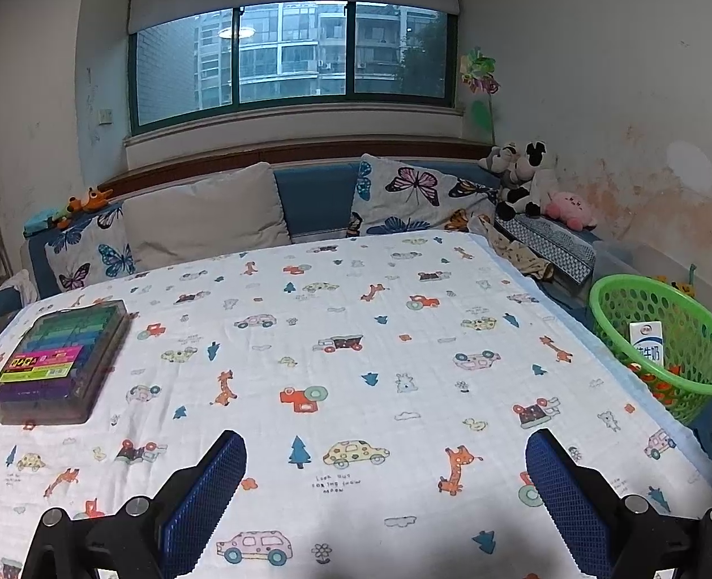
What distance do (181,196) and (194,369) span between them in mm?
965

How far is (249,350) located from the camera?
37.9cm

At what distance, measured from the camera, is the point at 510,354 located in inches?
14.13

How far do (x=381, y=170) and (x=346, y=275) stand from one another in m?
0.88

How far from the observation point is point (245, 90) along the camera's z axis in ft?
5.90

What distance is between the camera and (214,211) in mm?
1132

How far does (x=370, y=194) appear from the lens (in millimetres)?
1284

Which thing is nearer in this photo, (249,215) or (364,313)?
(364,313)

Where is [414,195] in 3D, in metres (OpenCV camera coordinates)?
(0.215, -0.361, 1.288)

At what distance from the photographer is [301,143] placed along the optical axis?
61.76 inches

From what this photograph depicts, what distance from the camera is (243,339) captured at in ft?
1.31

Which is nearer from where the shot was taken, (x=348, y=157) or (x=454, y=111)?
(x=348, y=157)

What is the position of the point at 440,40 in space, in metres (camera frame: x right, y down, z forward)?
(0.507, -1.691, 1.852)

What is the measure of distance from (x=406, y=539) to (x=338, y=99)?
220.4cm

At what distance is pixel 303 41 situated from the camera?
173.3cm

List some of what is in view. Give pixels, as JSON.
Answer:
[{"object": "box", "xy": [59, 363]}]

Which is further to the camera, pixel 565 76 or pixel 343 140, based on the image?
pixel 343 140

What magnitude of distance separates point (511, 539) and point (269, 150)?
1.63 meters
